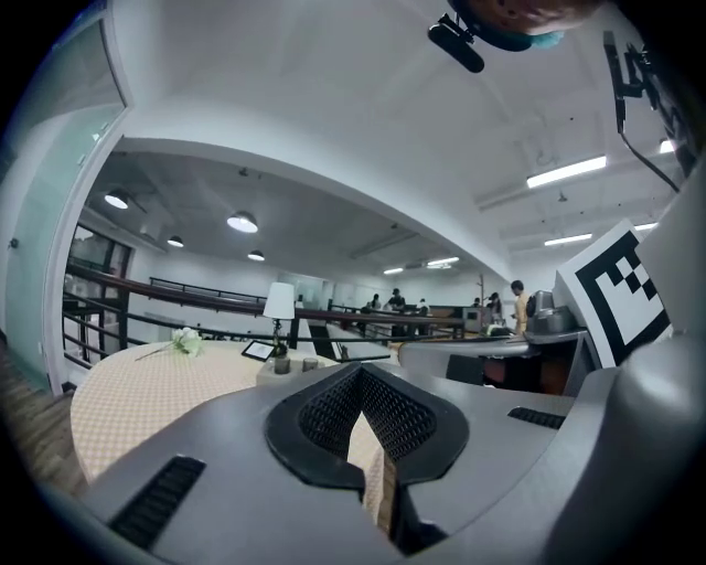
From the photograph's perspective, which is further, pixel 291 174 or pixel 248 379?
pixel 291 174

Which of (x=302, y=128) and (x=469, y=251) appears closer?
(x=302, y=128)

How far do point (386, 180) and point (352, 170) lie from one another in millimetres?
441

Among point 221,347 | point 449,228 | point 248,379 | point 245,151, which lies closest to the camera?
point 248,379

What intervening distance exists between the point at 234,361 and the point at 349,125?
2.42 metres

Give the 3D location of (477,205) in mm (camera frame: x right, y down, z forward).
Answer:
(2634, -1643, 3057)

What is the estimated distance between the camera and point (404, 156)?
196.7 centimetres

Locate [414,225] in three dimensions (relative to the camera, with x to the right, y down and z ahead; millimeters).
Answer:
(700, -674, 1956)

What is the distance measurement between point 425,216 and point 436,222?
0.793 ft

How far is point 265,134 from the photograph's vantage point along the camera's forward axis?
3.538ft

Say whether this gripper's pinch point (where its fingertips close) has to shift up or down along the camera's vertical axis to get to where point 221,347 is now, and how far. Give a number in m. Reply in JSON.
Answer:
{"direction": "down", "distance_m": 0.268}

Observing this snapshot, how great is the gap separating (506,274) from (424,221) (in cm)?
372.6

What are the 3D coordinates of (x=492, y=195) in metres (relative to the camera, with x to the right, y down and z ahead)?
(2.879, -1.802, 2.776)

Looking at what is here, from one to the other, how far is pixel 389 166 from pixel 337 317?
6.016ft

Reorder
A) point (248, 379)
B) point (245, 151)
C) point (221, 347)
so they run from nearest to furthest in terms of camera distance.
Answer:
point (248, 379), point (221, 347), point (245, 151)

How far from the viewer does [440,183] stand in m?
2.36

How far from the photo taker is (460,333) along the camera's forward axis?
2406 mm

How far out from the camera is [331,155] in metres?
1.39

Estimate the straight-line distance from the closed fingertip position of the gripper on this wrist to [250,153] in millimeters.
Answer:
1641

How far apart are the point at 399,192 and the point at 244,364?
206.0 centimetres

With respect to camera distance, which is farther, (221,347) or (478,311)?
(478,311)

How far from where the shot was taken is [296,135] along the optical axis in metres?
1.23

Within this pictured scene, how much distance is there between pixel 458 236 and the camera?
2.36 m

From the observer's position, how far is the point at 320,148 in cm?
133.8

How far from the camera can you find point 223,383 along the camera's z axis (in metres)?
0.38

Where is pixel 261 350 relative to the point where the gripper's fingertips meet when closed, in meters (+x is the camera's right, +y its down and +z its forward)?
(-0.456, 0.277, 0.582)

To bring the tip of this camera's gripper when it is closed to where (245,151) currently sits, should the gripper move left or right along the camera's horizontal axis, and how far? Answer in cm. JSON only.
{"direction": "left", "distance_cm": 89.5}
